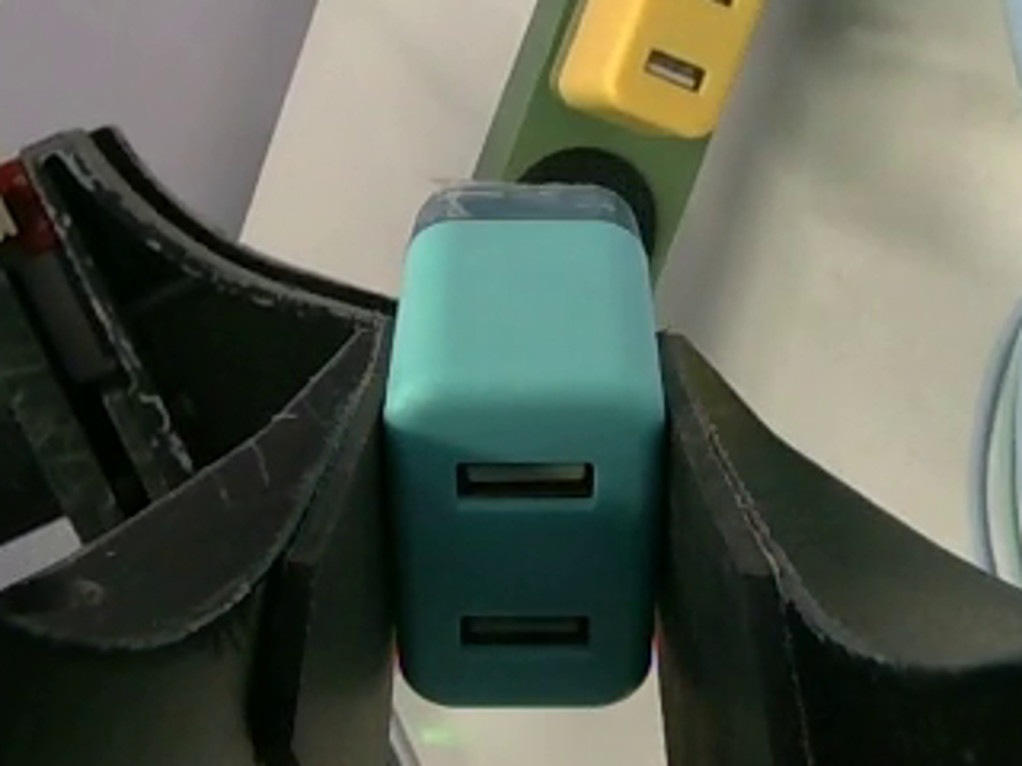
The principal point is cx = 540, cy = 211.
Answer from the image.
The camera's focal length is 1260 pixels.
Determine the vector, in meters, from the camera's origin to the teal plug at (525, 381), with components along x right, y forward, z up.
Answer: (-0.001, 0.113, -0.015)
